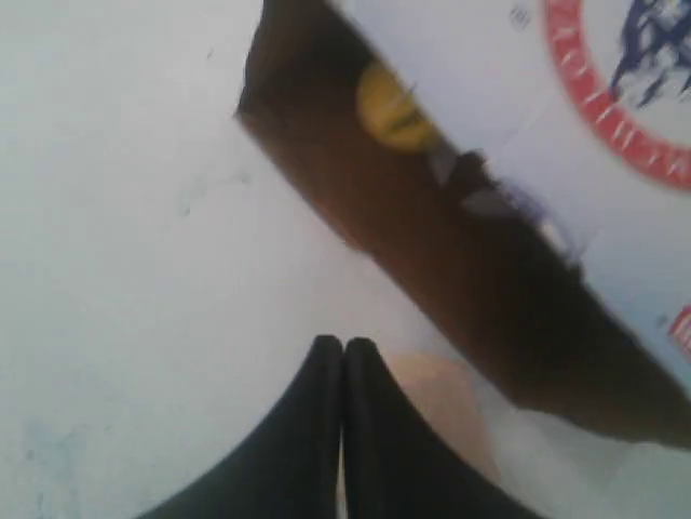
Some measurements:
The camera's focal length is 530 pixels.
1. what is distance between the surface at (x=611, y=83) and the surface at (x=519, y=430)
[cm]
They're about 20.2 cm apart.
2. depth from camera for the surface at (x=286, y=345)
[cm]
Approximately 27.4 cm.
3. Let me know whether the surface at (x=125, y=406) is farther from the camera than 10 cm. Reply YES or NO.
YES
